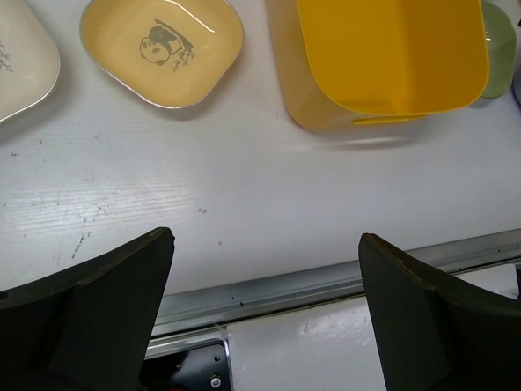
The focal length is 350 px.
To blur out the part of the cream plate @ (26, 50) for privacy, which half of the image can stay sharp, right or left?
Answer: right
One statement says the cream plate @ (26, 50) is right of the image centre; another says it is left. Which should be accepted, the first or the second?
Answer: the second
